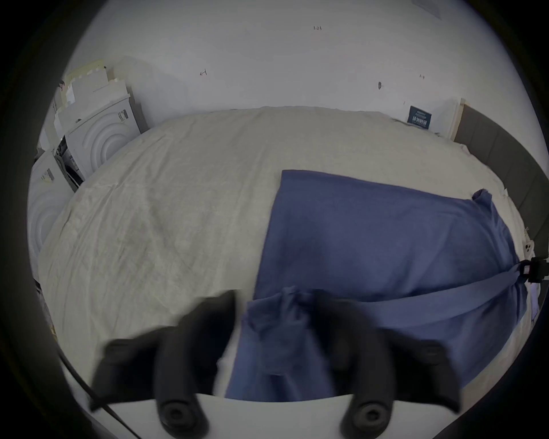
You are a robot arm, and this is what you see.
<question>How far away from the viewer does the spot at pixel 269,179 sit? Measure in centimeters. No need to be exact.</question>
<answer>24 centimeters</answer>
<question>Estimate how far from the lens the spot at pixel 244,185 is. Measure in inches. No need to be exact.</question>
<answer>9 inches</answer>
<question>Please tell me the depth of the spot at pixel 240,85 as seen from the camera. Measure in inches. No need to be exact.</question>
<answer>27 inches</answer>
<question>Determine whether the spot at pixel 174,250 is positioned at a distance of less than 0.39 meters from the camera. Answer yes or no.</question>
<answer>yes</answer>
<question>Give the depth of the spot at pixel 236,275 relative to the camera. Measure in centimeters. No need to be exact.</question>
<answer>15 centimeters</answer>
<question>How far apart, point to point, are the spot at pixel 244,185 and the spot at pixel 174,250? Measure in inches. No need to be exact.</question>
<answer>5 inches</answer>
